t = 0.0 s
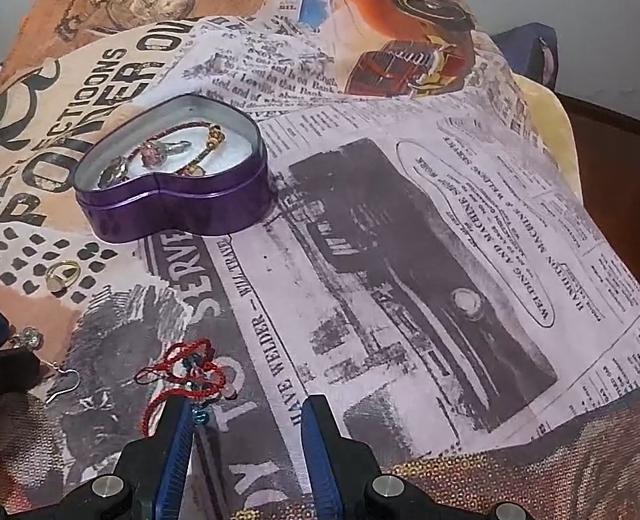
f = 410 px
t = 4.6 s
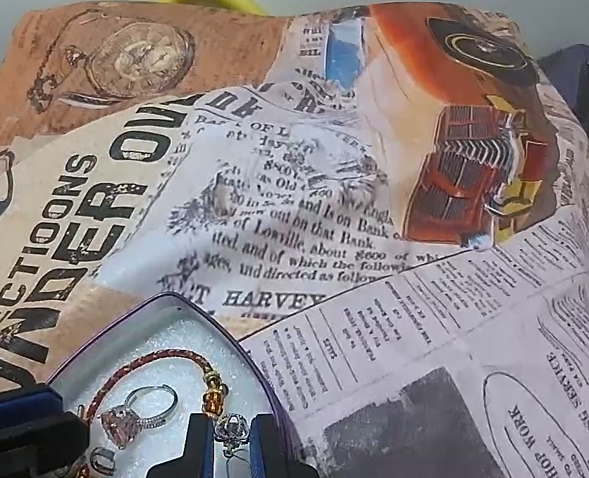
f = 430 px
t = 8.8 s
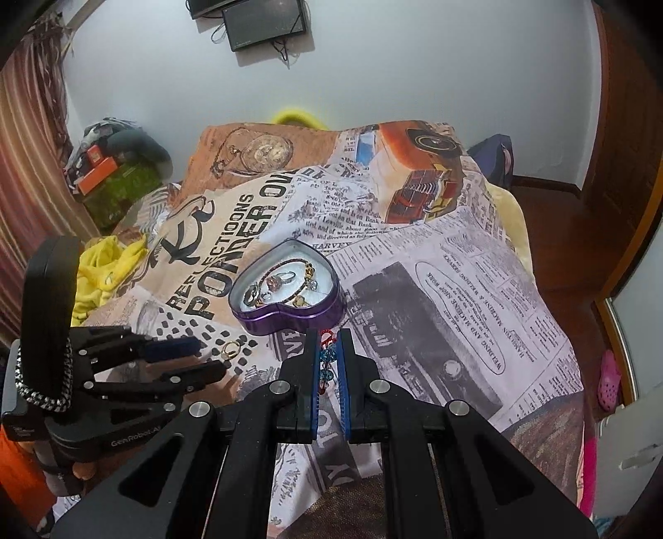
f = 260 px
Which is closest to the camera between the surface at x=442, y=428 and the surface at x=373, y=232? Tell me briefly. The nearer one is the surface at x=442, y=428.
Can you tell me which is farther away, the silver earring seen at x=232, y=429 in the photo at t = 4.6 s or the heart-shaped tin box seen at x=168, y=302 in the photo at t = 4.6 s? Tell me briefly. It's the heart-shaped tin box.
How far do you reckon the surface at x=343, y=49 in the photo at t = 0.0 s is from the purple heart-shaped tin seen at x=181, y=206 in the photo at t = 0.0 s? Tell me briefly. Straight line: 0.261m.
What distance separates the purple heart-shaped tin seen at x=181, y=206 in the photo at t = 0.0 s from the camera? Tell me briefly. That's 0.185m.
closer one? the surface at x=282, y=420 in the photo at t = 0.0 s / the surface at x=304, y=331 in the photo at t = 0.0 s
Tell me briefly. Should be the surface at x=282, y=420 in the photo at t = 0.0 s.
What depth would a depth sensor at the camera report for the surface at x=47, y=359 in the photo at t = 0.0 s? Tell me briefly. That's 0.141m.
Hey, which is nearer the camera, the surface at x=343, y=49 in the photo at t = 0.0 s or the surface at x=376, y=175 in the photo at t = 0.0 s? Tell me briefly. Looks like the surface at x=376, y=175 in the photo at t = 0.0 s.
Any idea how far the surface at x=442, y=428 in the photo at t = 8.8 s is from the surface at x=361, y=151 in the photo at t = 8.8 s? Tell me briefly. Roughly 0.658m in a straight line.
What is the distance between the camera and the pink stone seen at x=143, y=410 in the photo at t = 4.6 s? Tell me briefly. I'd say 0.140m.
